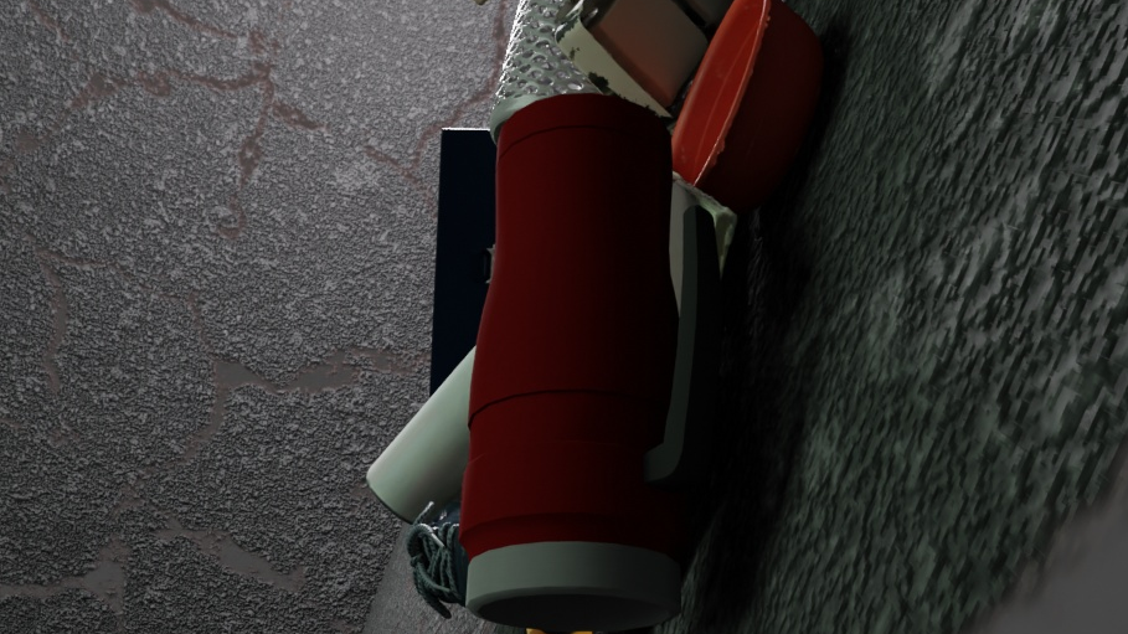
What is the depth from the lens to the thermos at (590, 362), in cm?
44.0
